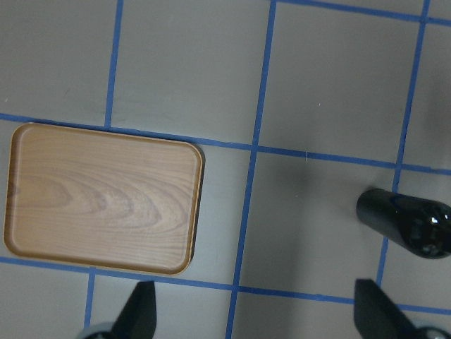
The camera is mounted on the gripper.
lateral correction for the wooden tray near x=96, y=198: Left.
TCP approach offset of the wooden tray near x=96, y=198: 38 centimetres.
